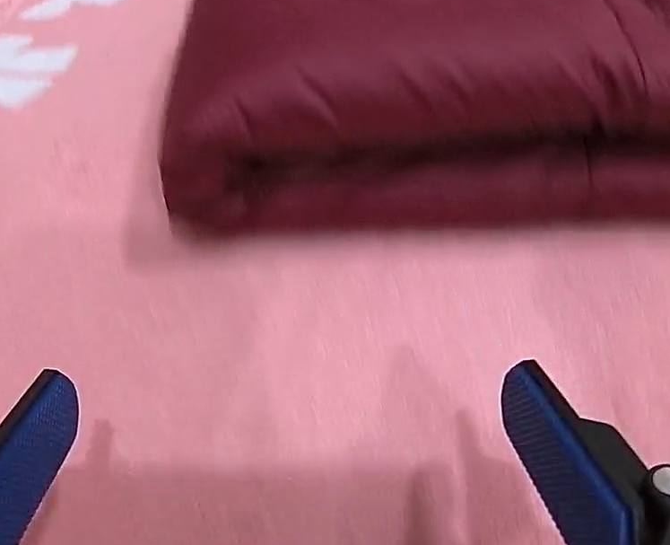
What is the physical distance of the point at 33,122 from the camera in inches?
10.07

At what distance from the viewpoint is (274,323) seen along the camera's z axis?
17.3 centimetres

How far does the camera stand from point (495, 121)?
160mm

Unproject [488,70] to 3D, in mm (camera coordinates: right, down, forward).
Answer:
(46, -58, 150)

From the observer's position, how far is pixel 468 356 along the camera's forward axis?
0.534 ft

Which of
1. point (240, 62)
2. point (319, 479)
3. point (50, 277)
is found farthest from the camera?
point (50, 277)

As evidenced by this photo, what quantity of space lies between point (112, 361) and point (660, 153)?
204mm

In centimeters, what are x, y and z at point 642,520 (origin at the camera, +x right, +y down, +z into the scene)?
(4.7, 3.8, 6.8)

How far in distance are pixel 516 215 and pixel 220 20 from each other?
12.5 cm

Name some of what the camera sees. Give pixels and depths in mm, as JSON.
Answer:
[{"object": "maroon jacket", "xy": [458, 57], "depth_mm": 150}]

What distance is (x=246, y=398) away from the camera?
0.510 ft

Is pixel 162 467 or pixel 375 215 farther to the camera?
pixel 375 215

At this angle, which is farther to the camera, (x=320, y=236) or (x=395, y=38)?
(x=320, y=236)

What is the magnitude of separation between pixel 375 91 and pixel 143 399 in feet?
0.37

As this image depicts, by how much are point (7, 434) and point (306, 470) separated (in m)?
0.08

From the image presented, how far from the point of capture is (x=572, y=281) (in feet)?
0.59

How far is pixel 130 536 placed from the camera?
126 millimetres

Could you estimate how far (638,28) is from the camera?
0.507ft
